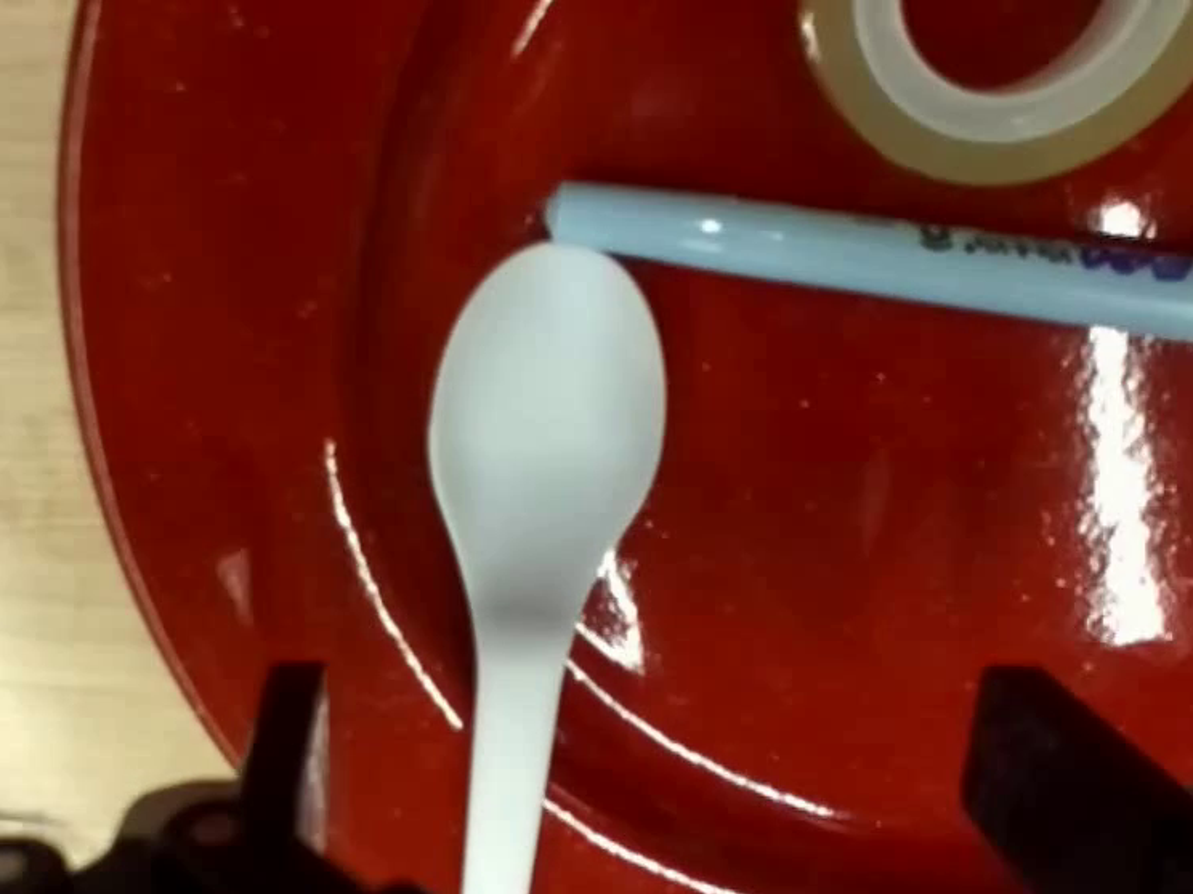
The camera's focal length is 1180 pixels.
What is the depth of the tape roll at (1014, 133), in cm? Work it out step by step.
Real size ≈ 4.1 cm
Opposite edges: (826, 92), (1180, 92)
Size in the image = 1180 − 826 = 354 px
Depth = focal length × real size ÷ size in the image = 1180 × 4.1 ÷ 354 = 13.7 cm
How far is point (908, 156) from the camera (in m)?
0.148
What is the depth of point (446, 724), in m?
0.192
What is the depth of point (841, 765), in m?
0.195
